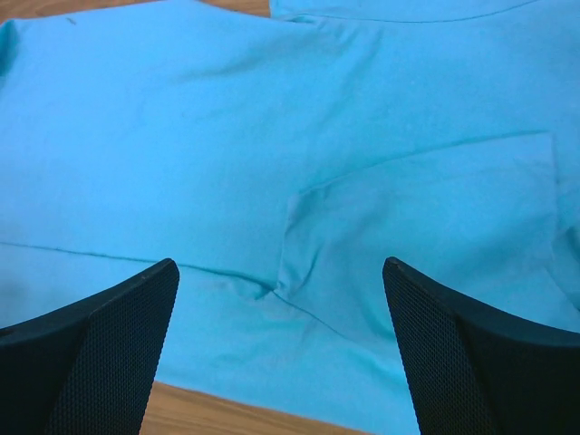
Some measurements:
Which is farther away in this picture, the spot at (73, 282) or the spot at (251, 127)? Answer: the spot at (73, 282)
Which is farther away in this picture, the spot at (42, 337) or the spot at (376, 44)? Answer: the spot at (376, 44)
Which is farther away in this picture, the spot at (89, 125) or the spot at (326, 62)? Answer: the spot at (89, 125)
